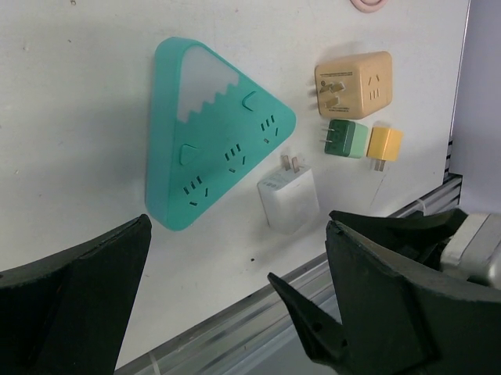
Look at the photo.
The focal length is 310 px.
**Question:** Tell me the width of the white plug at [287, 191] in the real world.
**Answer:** Roughly 0.06 metres

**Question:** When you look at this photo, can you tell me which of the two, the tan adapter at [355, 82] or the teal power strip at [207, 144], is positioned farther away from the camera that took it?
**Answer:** The tan adapter

